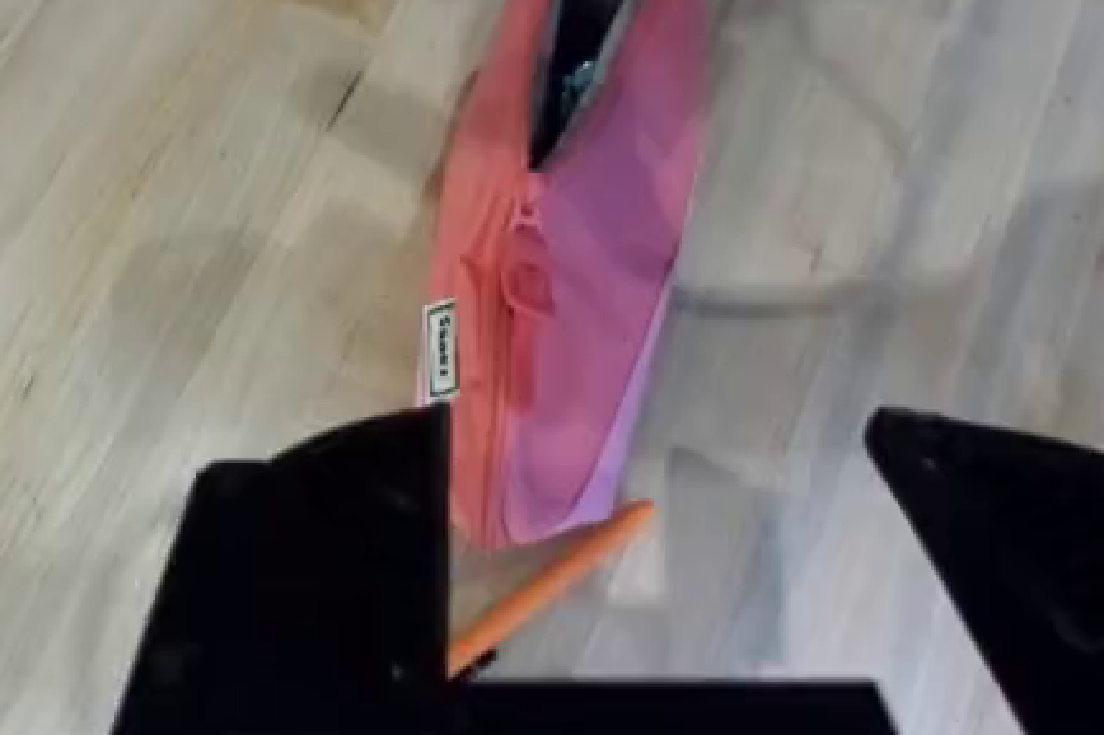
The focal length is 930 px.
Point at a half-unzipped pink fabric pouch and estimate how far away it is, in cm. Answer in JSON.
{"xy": [558, 230], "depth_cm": 30.5}
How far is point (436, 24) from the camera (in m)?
0.408
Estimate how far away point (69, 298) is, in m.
0.372
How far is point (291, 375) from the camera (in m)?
0.369
